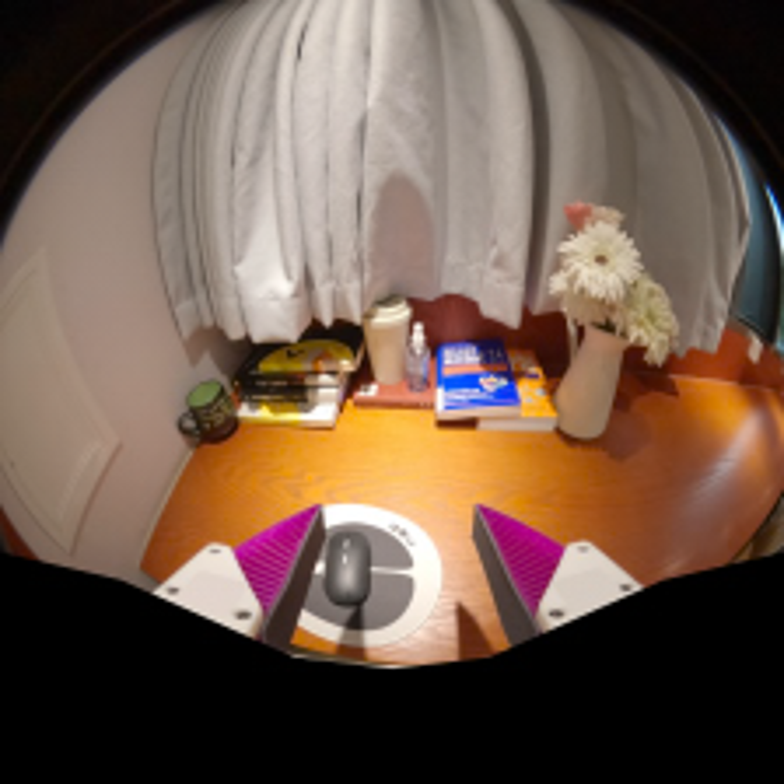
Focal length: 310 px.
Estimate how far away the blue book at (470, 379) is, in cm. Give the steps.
True size ≈ 13.8 cm
Opposite edges: (439, 379), (512, 379)
Apparent size = 512 − 439 = 73 px
Depth = focal length × true size / apparent size = 310 × 13.8 / 73 = 58.6 cm
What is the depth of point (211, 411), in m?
0.50
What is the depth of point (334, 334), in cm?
64.9
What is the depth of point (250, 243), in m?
0.38
